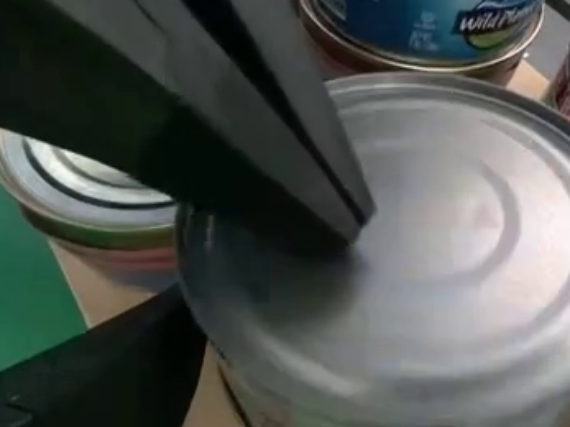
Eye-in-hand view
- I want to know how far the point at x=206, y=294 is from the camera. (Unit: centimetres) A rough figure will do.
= 9
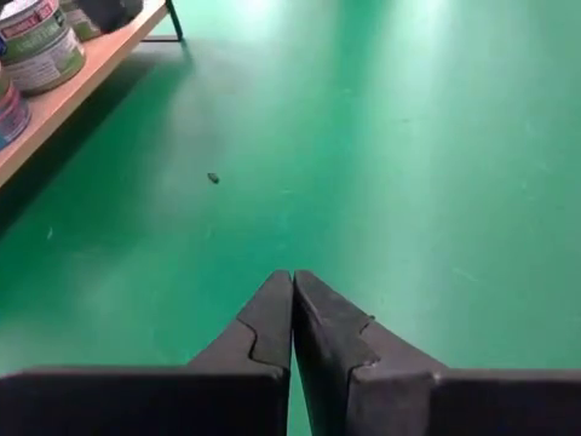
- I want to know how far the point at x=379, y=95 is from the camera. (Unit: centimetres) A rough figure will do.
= 33
